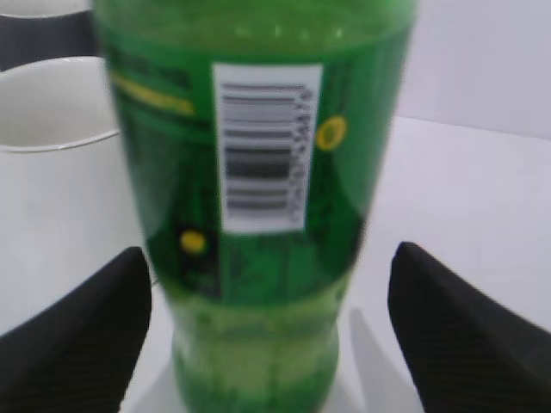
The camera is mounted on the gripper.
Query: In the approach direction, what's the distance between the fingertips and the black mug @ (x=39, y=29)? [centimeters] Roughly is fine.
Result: 19
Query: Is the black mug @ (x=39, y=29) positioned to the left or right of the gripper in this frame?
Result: left
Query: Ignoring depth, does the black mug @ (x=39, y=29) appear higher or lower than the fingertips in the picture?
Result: higher
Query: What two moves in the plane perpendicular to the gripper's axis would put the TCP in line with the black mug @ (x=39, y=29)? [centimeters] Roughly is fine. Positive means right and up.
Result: (-15, 5)
